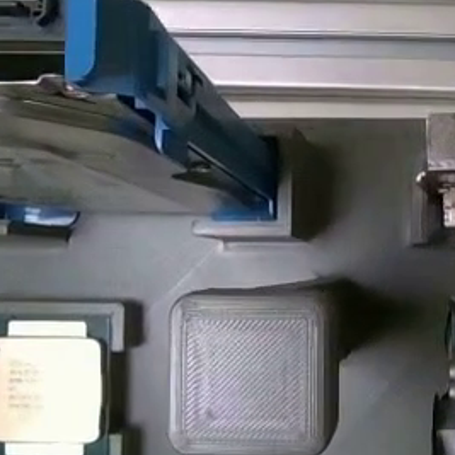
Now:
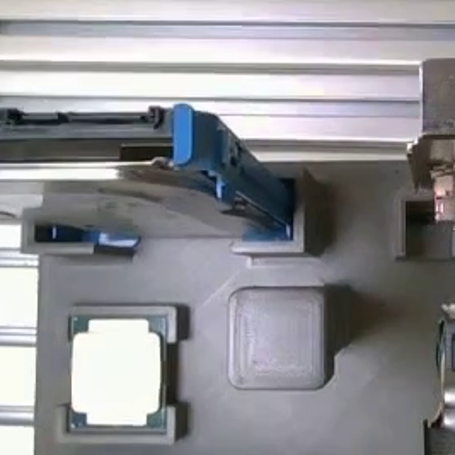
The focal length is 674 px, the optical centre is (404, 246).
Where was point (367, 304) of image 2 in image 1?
[374, 301]
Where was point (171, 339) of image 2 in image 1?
[117, 347]
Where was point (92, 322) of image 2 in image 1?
[13, 324]
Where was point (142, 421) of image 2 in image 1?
[77, 453]
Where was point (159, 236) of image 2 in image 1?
[102, 212]
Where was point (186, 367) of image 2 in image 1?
[137, 381]
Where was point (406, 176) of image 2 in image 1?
[419, 134]
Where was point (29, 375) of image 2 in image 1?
out of view
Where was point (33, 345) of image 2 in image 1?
out of view
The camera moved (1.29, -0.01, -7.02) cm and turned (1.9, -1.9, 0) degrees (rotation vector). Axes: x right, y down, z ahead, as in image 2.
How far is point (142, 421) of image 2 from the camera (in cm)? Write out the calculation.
In image 1: (77, 453)
Lens distortion: small
Without the rotation = (77, 453) rotated by (-1.9, 1.9, 0) degrees = (101, 474)
Parallax in y = 474 - 421 = 53 px
Pixels from centre = 474 - 246 = 228 px
Depth = (focal length × move down - pixels from centre × move ahead) / parallax = (674 × (-0.01) - 228 × (-7.02)) / 53 = (-6.74 - (-1600.56)) / 53 = 1593.82 / 53 = 30.1 cm
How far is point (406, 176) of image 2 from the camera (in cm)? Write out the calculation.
In image 1: (419, 134)
Lens distortion: small
Without the rotation = (419, 134) rotated by (-1.9, 1.9, 0) degrees = (441, 157)
Parallax in x = 441 - 406 = 35 px
Pixels from centre = 441 - 404 = 37 px
Depth = (focal length × move right - pixels from centre × move ahead) / parallax = (674 × 1.29 - 37 × (-7.02)) / 35 = (869.46 - (-259.74)) / 35 = 1129.2 / 35 = 32.3 cm
